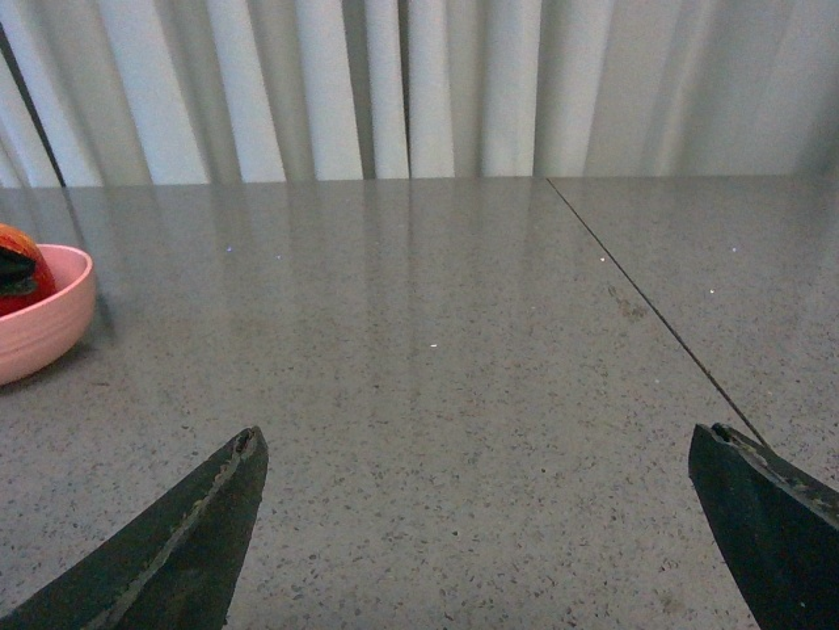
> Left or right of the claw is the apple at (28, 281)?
Should be left.
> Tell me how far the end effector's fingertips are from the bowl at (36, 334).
roughly 30.6cm
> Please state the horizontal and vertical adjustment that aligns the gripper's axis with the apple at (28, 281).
Shift 25.7cm to the left and 7.2cm down.
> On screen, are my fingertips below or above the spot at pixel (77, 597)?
In the photo, the fingertips are above the spot at pixel (77, 597).
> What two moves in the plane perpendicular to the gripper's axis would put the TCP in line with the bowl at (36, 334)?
Move the gripper 23.2cm to the left and 8.7cm down.
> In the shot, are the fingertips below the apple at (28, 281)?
Yes.
